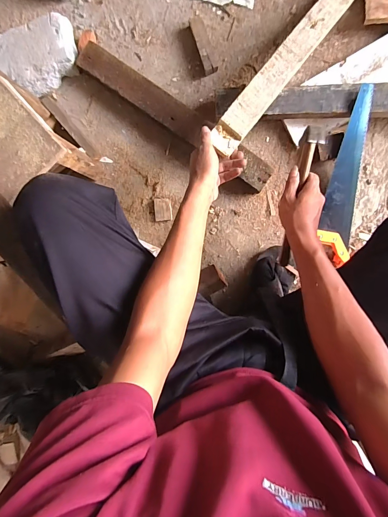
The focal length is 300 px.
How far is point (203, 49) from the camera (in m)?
0.651
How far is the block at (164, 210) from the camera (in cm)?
72.0
